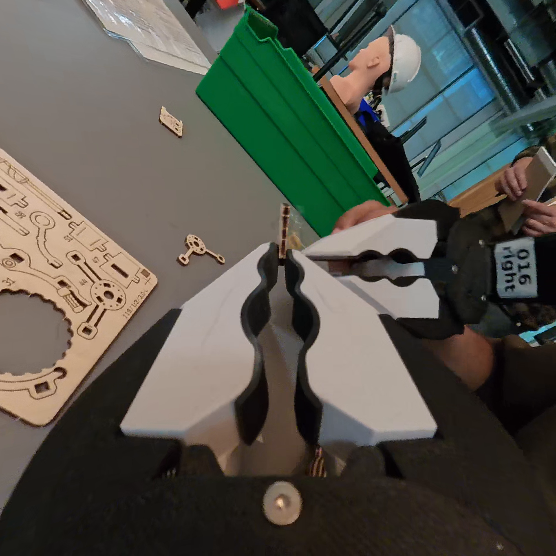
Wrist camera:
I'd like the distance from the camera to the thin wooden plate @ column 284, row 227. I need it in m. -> 0.14 meters
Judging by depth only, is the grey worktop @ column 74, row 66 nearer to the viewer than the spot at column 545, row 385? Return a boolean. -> true
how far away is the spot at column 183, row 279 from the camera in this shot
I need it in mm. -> 204 millimeters
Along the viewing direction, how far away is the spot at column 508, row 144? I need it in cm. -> 475 centimeters
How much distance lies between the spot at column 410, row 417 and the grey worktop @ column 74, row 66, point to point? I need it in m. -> 0.30 meters
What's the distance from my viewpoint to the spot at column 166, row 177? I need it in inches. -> 10 inches
